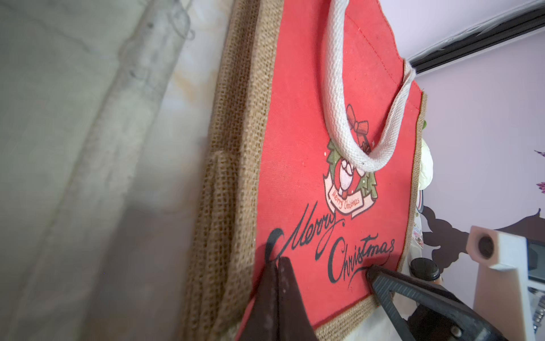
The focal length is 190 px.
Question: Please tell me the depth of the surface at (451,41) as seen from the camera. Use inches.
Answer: 22.6

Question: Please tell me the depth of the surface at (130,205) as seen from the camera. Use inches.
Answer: 2.6

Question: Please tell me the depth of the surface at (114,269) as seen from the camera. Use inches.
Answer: 2.4

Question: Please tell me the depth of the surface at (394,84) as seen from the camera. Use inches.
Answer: 8.8

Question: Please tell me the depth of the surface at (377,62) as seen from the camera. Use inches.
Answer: 7.6

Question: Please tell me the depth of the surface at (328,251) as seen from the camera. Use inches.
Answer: 5.5

